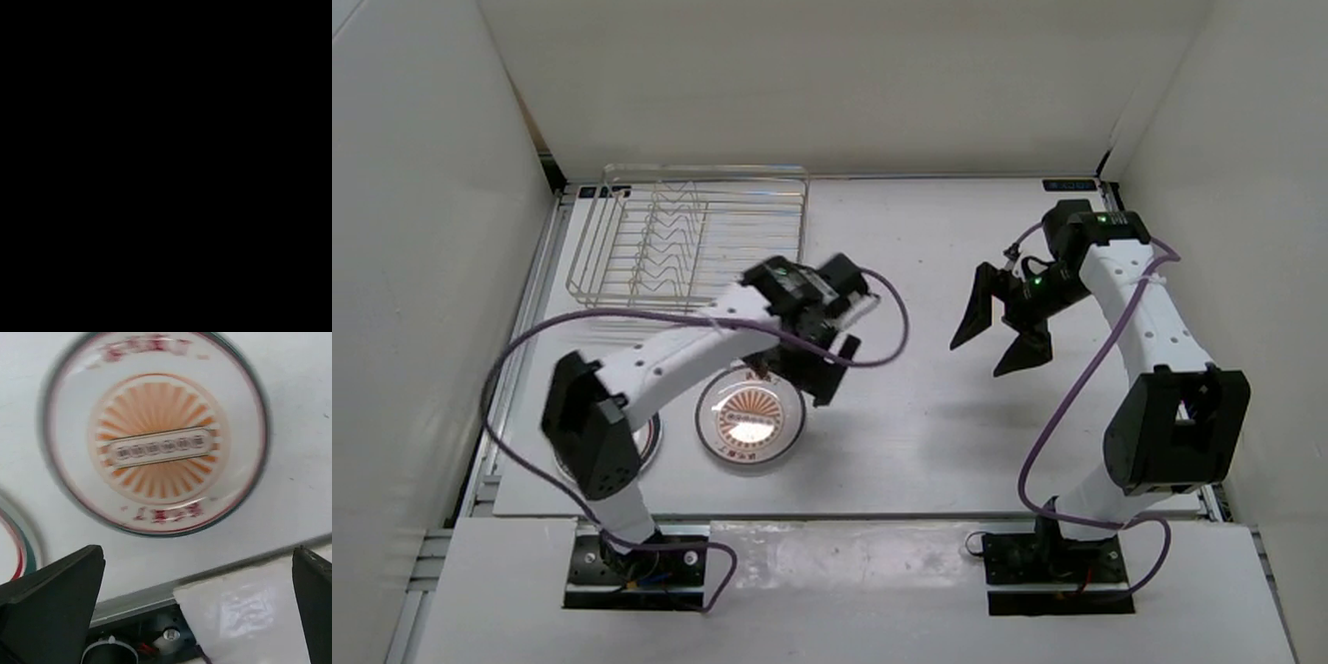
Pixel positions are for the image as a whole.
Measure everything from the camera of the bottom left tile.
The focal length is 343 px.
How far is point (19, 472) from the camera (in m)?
0.298
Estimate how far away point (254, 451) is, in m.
0.303
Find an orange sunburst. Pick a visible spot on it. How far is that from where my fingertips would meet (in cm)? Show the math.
Where the fingertips would meet: pixel (195, 554), depth ≈ 14.9 cm
Orange sunburst: pixel (154, 448), depth ≈ 29.4 cm
Ahead = object depth - fingertip depth = 29.4 - 14.9 = 14.5 cm
Right of the fingertips ≈ -4.1 cm
Down from the fingertips ≈ -7.5 cm
Straight-line distance = √(ahead² + right² + down²) = √(14.5² + (-4.1)² + (-7.5)²) = 16.8 cm
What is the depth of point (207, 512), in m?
0.332
